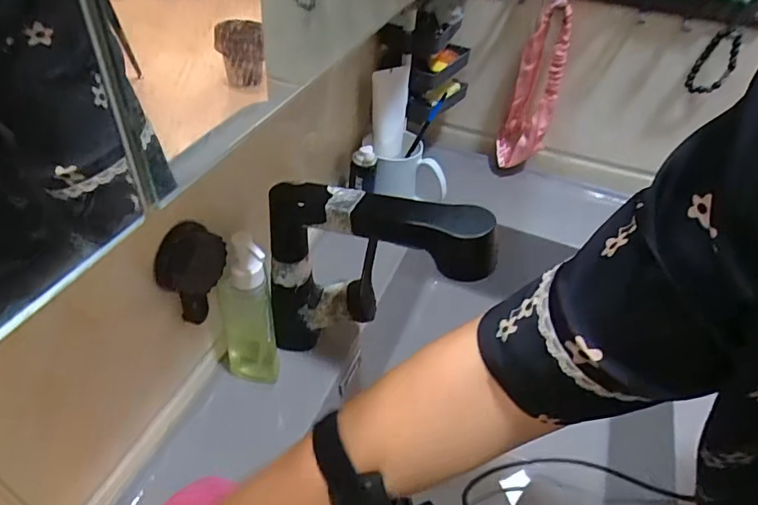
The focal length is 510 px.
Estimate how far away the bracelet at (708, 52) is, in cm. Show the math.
Endpoints: (736, 29), (690, 93)
Physical span ≈ 10.0 cm
Span in pixels = √((736 − 690)² + (93 − 29)²) = 79 px
Depth = focal length × physical span ÷ span in pixels = 510 × 10.0 ÷ 79 = 64.6 cm
